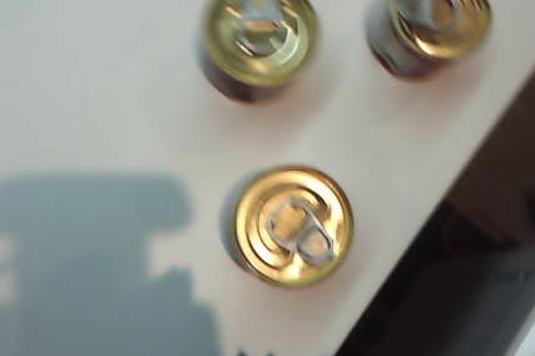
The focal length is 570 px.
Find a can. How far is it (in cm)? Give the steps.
Location: (262, 26)
Edges: (203, 38), (316, 38)
Span in pixels = 316 - 203 = 113 px
Actual span ≈ 5.2 cm
Depth = focal length · actual span / span in pixels = 570 · 5.2 / 113 = 26.2 cm
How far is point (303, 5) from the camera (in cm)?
26.6
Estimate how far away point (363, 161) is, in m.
0.299
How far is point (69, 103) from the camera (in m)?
0.273
